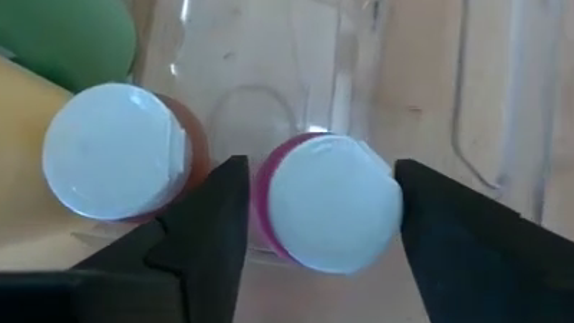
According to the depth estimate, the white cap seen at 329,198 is 9.3 centimeters from the camera.
